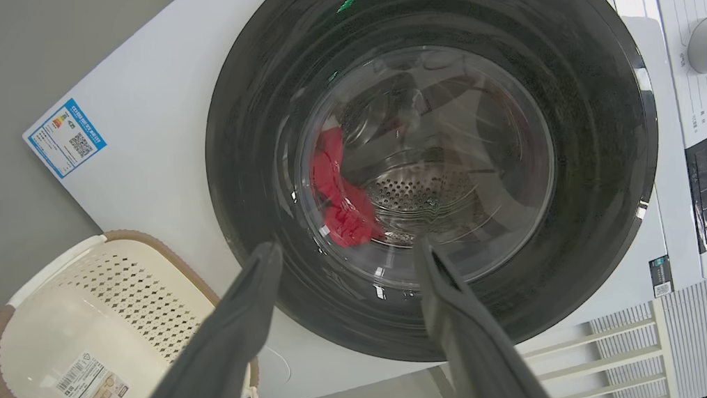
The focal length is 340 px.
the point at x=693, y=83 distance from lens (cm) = 32
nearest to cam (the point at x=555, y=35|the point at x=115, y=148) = point at x=555, y=35
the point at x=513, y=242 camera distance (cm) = 40
